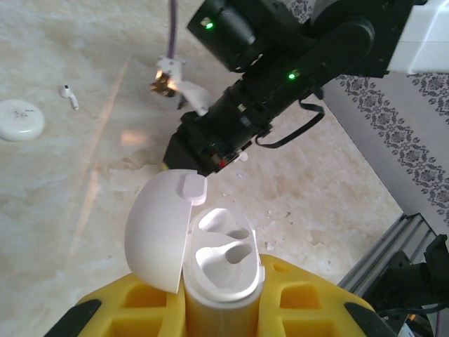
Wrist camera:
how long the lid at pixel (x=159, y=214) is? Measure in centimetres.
3.2 centimeters
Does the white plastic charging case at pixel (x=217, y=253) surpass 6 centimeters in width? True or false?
false
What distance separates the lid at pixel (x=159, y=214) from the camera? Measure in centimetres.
6.5 centimeters
